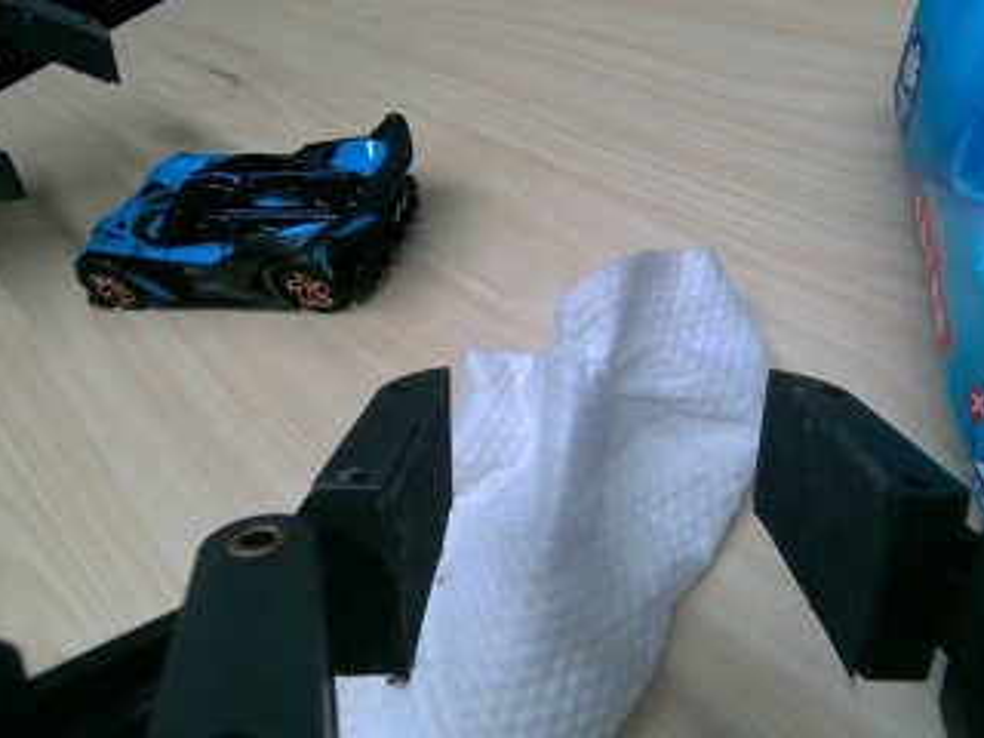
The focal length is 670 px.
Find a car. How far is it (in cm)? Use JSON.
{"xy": [244, 229], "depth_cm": 23.1}
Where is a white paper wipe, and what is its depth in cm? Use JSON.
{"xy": [607, 425], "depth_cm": 16.6}
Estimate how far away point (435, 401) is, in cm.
9.1
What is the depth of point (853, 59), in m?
0.252
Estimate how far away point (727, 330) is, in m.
0.178
